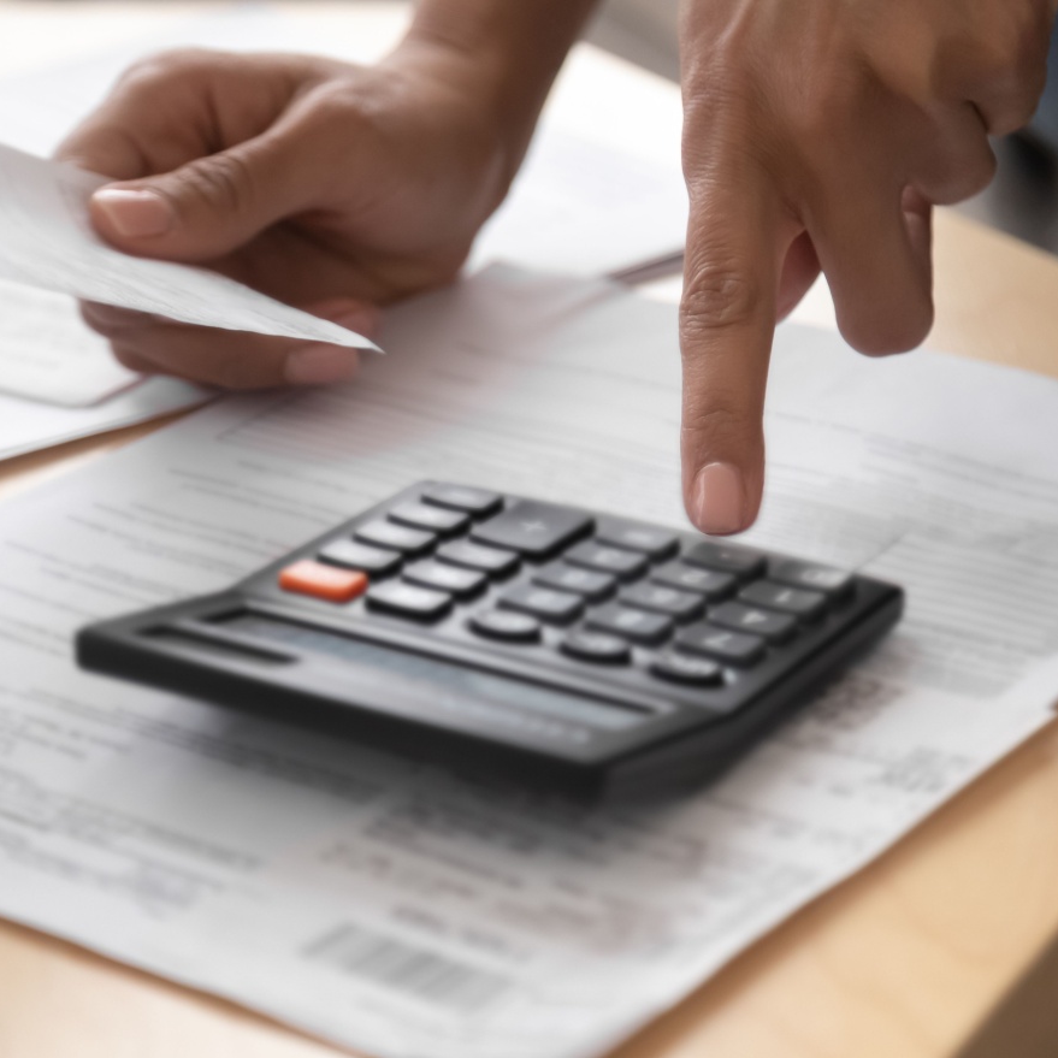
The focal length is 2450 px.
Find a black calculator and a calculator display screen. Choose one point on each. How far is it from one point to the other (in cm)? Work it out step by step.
Black calculator: pixel (514, 638), depth ≈ 44.6 cm
Calculator display screen: pixel (439, 673), depth ≈ 43.6 cm
Offset in the image plane ≈ 1.5 cm
Depth offset = 44.6 - 43.6 = 1.0 cm
Distance = sqrt(offset in the image plane^2 + depth offset^2) = sqrt(1.5^2 + 1.0^2) = 1.8 cm
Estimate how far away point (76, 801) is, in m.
0.434
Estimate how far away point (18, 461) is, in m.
0.573
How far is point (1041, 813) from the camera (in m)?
0.427
